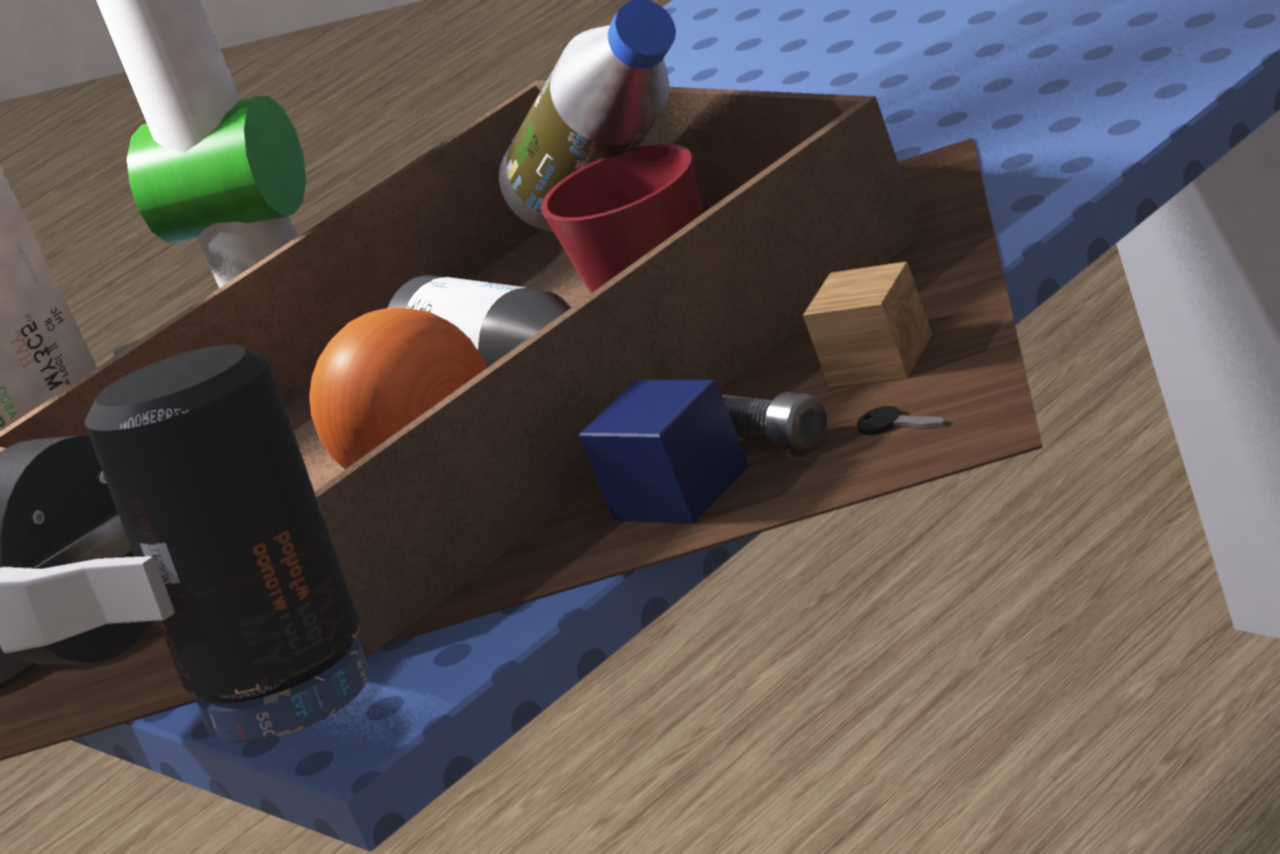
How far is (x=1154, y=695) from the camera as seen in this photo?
7.711 feet

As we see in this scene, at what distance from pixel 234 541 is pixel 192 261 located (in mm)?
3089

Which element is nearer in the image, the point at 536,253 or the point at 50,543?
the point at 50,543

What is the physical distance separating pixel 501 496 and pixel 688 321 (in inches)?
5.03

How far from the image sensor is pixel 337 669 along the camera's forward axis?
1.02 metres

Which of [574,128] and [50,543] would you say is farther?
[574,128]

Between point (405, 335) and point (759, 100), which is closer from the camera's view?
point (405, 335)

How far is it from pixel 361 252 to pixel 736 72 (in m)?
0.31

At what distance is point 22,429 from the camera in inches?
56.70

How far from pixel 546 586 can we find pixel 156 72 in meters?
0.40

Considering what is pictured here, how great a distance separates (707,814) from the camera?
242.1cm

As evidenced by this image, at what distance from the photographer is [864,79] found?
1.68 meters

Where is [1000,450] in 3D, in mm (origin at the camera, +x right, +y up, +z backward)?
(149, -10, -1239)

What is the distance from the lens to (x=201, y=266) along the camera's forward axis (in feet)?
13.14

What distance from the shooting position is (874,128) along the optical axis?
56.27 inches

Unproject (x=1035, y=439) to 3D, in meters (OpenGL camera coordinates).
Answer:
(0.163, -0.005, -1.237)

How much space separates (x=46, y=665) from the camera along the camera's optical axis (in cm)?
137.4
